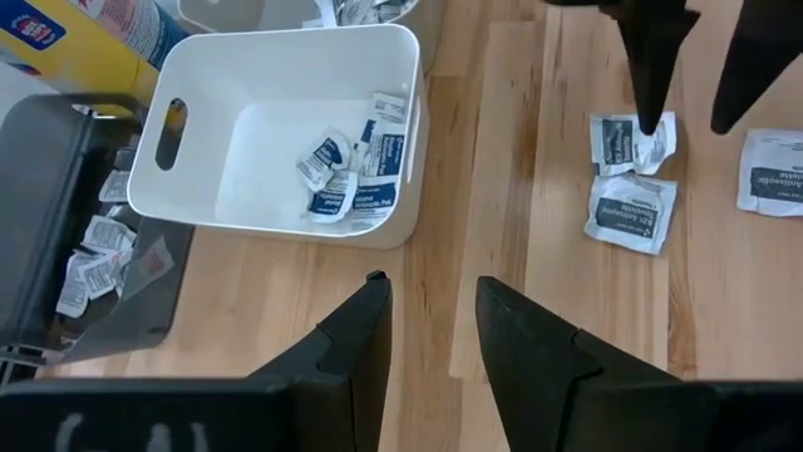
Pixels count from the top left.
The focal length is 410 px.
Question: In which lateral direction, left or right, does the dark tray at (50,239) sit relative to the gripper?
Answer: Left.

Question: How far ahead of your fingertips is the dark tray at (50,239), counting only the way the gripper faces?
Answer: About 238 millimetres.

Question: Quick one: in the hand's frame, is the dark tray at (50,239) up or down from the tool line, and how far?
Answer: Down 76 millimetres.

